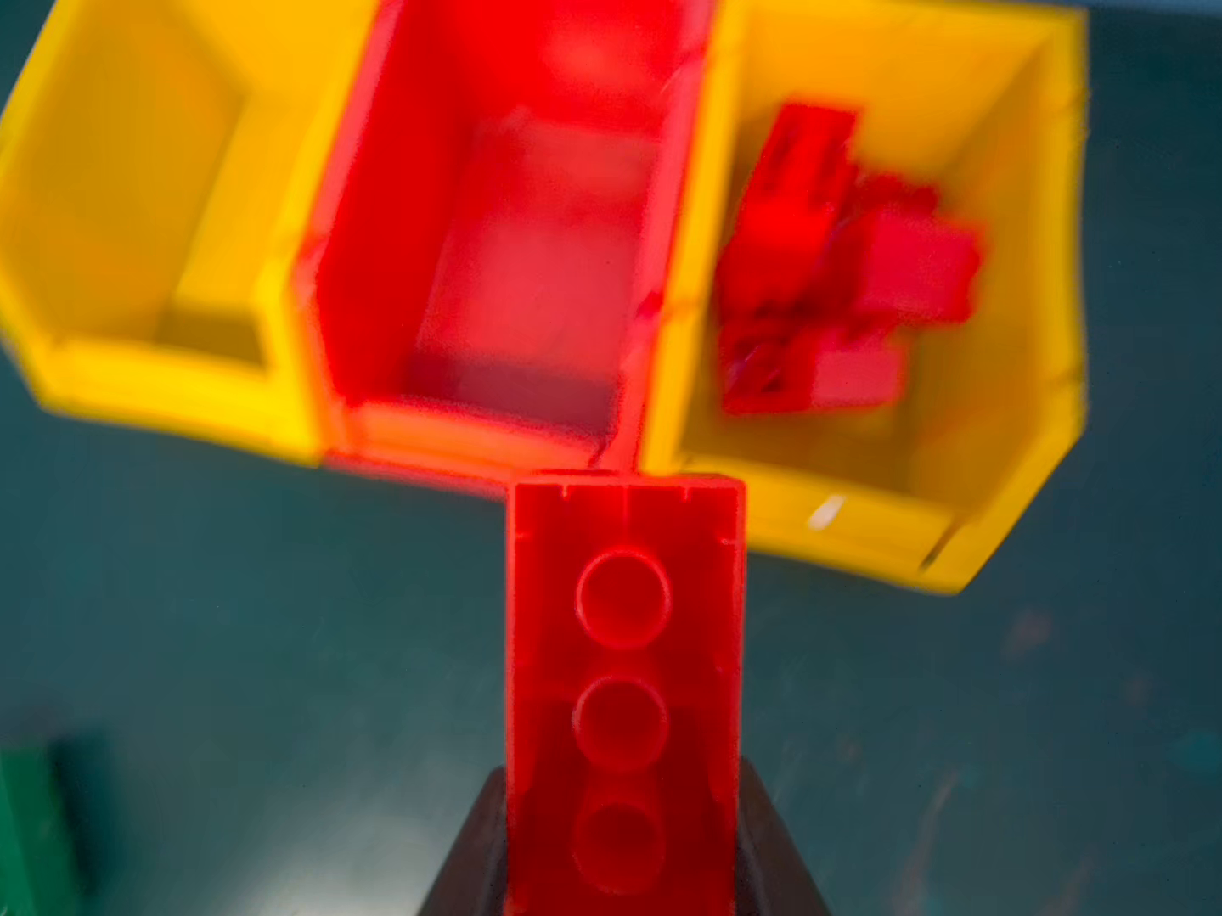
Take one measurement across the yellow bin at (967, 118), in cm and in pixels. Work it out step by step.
True size: about 12.2 cm
Opposite edges: (675, 253), (1080, 311)
Apparent size = sqrt((1080 - 675)^2 + (311 - 253)^2) = 409 px
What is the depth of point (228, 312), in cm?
26.0
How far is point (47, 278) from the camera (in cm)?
20.8
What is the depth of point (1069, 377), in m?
0.17
